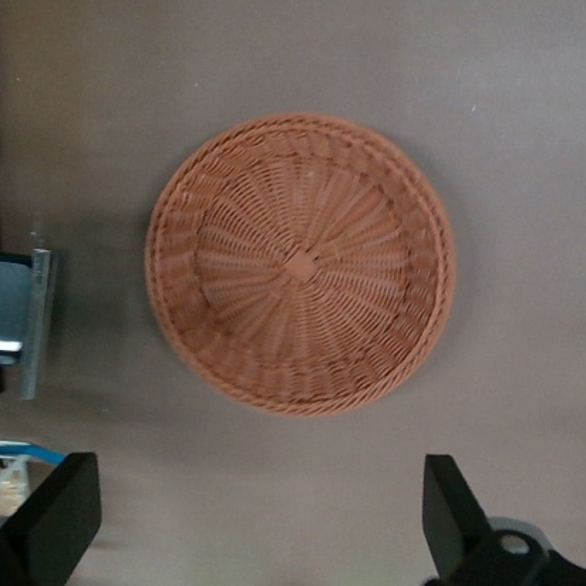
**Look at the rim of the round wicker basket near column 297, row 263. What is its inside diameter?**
around 274mm

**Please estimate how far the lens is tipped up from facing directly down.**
around 18 degrees

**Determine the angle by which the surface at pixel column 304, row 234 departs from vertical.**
around 88 degrees

